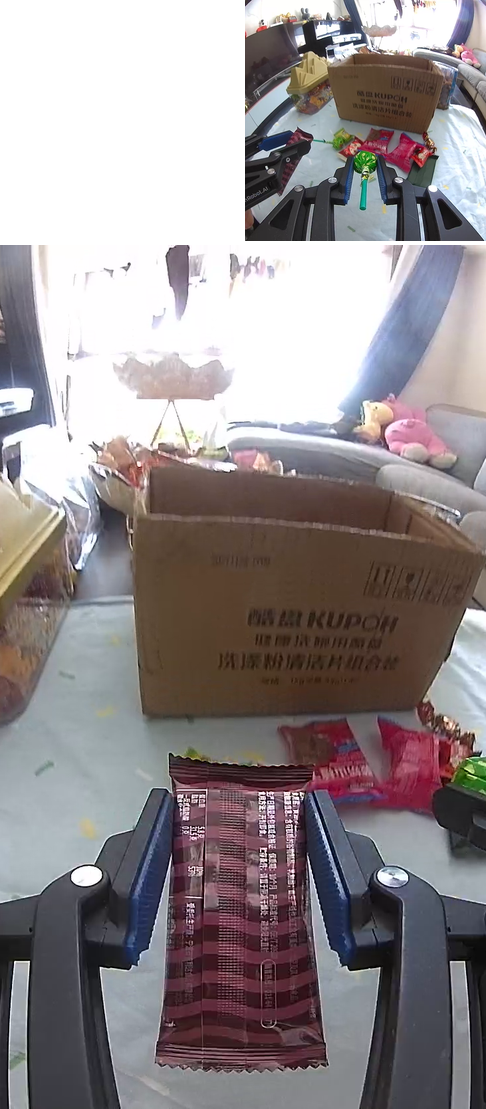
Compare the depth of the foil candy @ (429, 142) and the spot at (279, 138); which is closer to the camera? the spot at (279, 138)
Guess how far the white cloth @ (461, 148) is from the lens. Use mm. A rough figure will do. 200mm
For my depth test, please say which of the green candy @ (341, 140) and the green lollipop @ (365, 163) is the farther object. the green candy
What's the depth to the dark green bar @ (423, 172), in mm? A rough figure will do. 170mm
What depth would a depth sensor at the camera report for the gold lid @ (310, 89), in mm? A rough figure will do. 297mm
